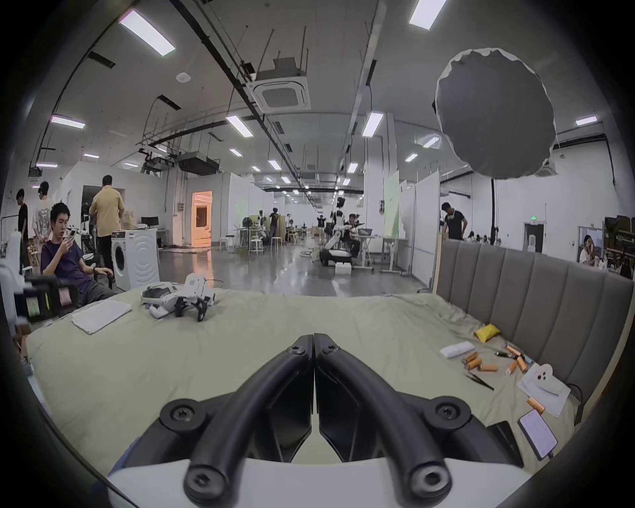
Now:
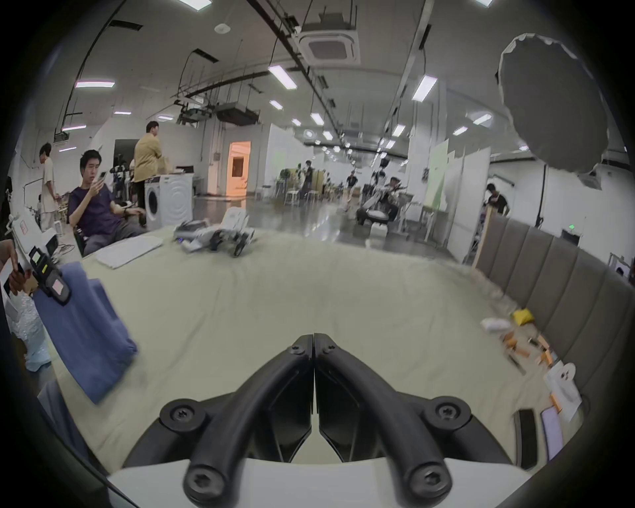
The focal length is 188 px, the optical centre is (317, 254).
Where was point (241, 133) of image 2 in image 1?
[203, 182]
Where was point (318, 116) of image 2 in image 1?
[276, 162]
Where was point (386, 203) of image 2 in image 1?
[348, 240]
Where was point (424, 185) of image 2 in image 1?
[382, 216]
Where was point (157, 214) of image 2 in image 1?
[124, 270]
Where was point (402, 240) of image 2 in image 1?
[368, 273]
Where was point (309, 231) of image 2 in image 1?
[276, 277]
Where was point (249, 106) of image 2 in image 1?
[209, 156]
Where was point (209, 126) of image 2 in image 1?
[172, 176]
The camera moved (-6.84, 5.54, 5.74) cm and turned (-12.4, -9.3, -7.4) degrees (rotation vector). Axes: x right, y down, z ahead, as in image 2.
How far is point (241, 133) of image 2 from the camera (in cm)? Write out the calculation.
In image 1: (203, 182)
Lens distortion: too large to triangulate
Depth by eye: about 594.4 cm
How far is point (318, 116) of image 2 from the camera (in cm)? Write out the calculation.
In image 1: (276, 162)
Lens distortion: too large to triangulate
Depth by eye: about 591.8 cm
